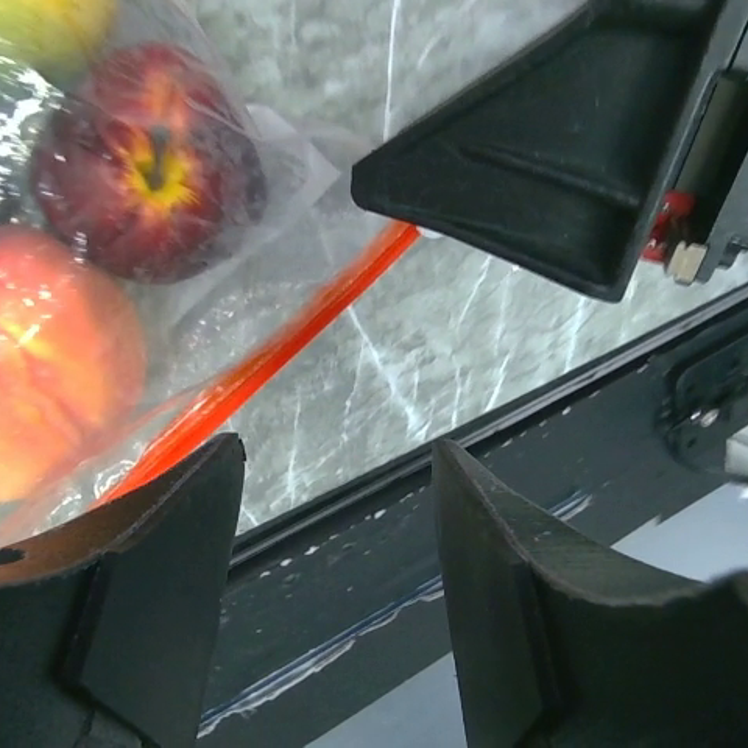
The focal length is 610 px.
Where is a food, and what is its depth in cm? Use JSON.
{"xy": [147, 170], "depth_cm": 15.5}
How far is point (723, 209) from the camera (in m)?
0.136
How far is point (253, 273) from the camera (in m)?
0.245
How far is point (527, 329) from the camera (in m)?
0.314
